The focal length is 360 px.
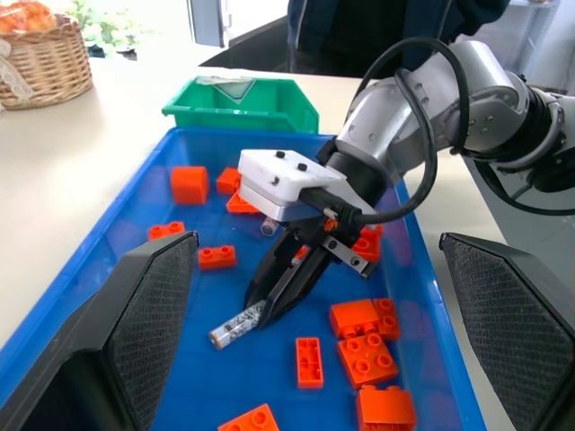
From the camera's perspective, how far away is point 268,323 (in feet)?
0.815

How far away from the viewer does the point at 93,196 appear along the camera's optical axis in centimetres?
36.6

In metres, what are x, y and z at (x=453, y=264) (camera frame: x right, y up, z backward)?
(0.045, -0.013, -0.095)

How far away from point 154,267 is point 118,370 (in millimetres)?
21

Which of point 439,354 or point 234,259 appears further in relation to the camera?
point 234,259

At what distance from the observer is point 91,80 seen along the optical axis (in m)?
0.602

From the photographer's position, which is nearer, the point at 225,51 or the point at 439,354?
the point at 439,354

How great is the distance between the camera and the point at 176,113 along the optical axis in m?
0.376

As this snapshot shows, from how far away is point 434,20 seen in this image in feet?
2.555

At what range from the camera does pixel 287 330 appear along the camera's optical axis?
0.824ft

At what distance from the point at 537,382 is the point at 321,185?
0.483ft

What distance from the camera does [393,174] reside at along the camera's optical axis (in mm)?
248

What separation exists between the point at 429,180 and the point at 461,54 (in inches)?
3.81

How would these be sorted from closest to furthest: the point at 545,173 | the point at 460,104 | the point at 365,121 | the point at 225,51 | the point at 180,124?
the point at 460,104, the point at 365,121, the point at 545,173, the point at 180,124, the point at 225,51

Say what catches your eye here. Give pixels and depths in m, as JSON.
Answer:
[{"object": "battery", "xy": [235, 327], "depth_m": 0.239}]

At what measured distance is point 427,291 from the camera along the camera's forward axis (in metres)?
0.215

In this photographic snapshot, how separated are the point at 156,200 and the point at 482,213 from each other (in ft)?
1.100

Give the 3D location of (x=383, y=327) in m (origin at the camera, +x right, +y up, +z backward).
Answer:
(0.067, -0.076, -0.245)
